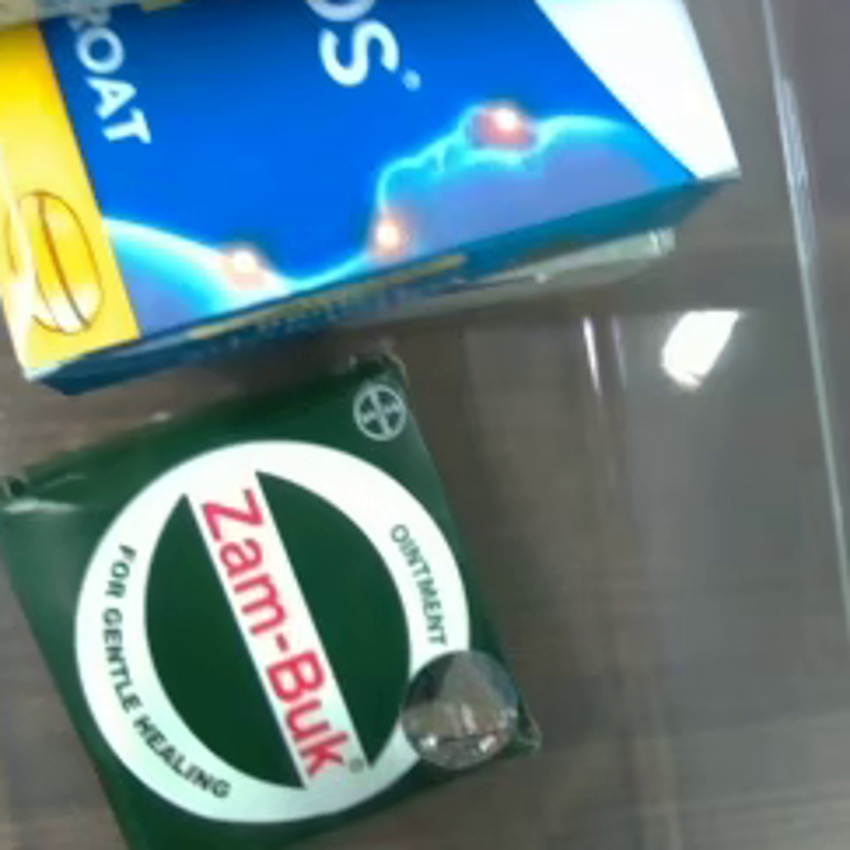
**Question:** Drag the green pack horizontally toward the nearest side edge of the frame. Which of its sides is at the back, left or right?
**Answer:** Right

**Question:** Would tapping the green pack from the right move it closer to the middle of the image?
**Answer:** No

